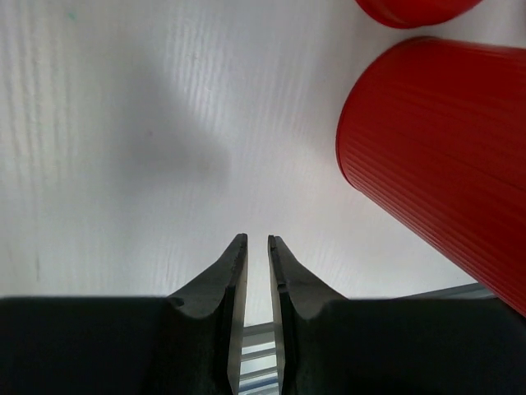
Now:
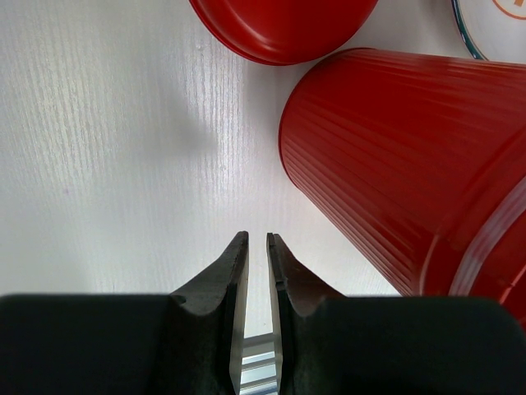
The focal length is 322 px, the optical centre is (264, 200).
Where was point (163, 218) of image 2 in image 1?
[240, 176]
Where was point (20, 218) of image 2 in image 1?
[90, 156]
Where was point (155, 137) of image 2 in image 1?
[257, 81]
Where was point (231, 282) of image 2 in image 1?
on the gripper
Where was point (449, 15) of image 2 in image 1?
out of view
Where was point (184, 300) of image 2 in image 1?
on the gripper
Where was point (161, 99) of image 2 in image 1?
[274, 37]
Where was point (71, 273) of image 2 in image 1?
[129, 230]
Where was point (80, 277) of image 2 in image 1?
[137, 236]
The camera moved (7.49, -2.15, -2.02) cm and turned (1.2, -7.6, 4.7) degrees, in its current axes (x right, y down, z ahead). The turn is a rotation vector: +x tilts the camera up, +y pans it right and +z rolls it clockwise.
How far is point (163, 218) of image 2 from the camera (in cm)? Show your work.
Same point in image 1: (240, 176)
Lens distortion: small
Without the rotation = (240, 176) rotated by (-1.2, 7.6, -4.7) degrees = (281, 183)
Shift in x = 281 - 163 = 118 px
Pixels from centre = 281 - 264 = 17 px
Depth = (focal length * move right - pixels from centre * move ahead) / shift = (322 * 7.49 - 17 * (-2.02)) / 118 = (2411.78 - (-34.34)) / 118 = 2446.12 / 118 = 20.7 cm
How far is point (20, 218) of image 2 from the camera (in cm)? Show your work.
Same point in image 1: (90, 156)
Lens distortion: small
Without the rotation = (90, 156) rotated by (-1.2, 7.6, -4.7) degrees = (140, 177)
Shift in x = 140 - 20 = 120 px
Pixels from centre = 140 - 264 = -124 px
Depth = (focal length * move right - pixels from centre * move ahead) / shift = (322 * 7.49 - (-124) * (-2.02)) / 120 = (2411.78 - 250.48) / 120 = 2161.3 / 120 = 18.0 cm
